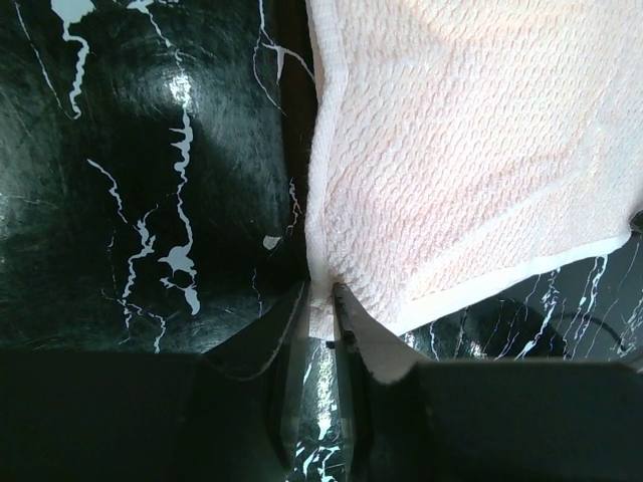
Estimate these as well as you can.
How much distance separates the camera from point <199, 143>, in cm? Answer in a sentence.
Point <199, 143> has a depth from the camera of 11.3 cm.

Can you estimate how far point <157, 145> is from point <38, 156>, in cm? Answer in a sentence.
The vector from point <38, 156> to point <157, 145> has a length of 2.8 cm.

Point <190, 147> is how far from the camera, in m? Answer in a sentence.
Relative to the camera, point <190, 147> sits at a depth of 0.112 m.

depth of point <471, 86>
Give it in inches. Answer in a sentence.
Point <471, 86> is at a depth of 5.7 in.

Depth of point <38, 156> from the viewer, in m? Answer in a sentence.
Along the camera's viewing axis, point <38, 156> is 0.096 m out.

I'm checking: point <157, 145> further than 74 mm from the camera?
yes

